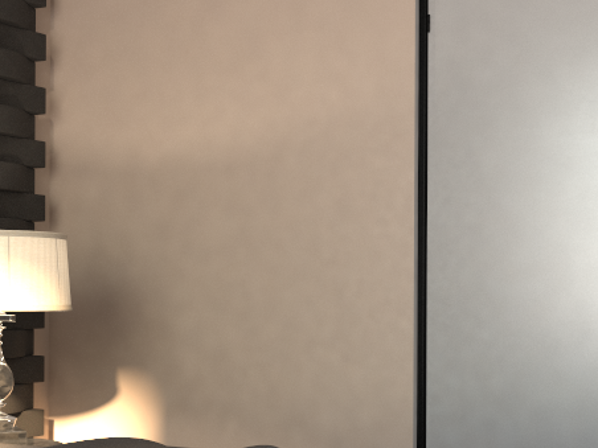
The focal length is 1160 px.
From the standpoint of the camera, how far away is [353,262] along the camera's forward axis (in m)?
4.02

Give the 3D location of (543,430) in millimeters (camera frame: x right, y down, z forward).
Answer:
(799, 676, 3776)

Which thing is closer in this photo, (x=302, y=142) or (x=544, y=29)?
(x=544, y=29)

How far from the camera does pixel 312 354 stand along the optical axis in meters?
4.06

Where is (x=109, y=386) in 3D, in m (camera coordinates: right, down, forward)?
(-0.72, 0.62, 4.38)

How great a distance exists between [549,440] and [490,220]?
75 centimetres

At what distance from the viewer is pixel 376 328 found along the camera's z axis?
13.0ft

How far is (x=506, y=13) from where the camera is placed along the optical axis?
391 centimetres

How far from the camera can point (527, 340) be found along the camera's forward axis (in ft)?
12.5

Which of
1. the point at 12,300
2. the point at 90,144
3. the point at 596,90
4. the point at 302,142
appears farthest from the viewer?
the point at 90,144

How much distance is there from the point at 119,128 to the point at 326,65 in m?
0.86

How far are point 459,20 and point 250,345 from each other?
1.34 meters

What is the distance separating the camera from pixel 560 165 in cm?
381

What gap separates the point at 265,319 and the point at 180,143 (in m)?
0.73

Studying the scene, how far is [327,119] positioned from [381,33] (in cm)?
35

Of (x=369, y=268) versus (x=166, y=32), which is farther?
(x=166, y=32)

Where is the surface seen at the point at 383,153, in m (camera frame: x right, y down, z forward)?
(0.29, -0.24, 4.00)

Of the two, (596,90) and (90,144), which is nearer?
(596,90)

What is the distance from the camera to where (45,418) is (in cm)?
446

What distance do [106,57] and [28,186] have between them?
585mm

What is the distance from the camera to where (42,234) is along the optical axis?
3321mm

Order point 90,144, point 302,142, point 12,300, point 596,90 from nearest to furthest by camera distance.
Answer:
point 12,300
point 596,90
point 302,142
point 90,144

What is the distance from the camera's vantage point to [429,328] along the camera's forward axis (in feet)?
13.0
